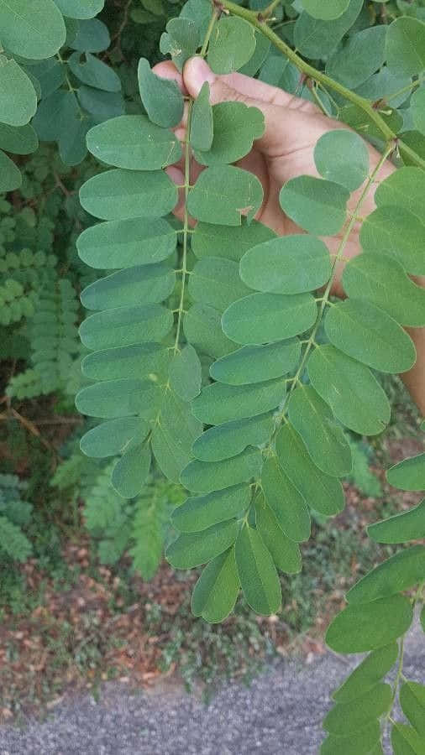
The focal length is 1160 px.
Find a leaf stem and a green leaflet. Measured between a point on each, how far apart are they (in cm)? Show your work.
Leaf stem: at (187, 189), depth ≈ 53.5 cm
Green leaflet: at (127, 242), depth ≈ 53.2 cm
Offset across the image ≈ 3.7 cm
Depth offset = 53.5 - 53.2 = 0.3 cm
Total distance = √(offset across the image² + depth offset²) = √(3.7² + 0.3²) = 3.7 cm
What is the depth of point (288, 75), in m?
0.644
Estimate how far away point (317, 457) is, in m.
0.508
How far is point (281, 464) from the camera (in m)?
0.523
